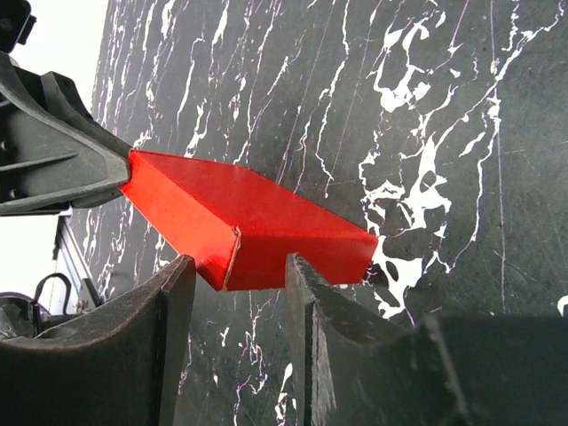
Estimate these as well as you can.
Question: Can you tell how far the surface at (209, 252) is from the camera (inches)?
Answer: 6

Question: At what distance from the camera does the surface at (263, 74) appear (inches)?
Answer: 10

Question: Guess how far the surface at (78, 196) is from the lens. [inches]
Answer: 9

